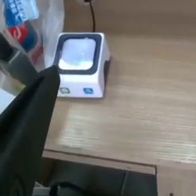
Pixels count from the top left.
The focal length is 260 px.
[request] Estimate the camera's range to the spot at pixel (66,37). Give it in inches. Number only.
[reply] 18
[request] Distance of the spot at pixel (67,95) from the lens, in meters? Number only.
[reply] 0.44
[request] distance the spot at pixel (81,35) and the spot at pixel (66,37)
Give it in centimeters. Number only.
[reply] 3
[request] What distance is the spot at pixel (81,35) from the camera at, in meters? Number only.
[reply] 0.44
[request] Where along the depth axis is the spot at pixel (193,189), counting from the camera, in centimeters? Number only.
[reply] 53
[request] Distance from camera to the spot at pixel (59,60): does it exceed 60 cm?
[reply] nope
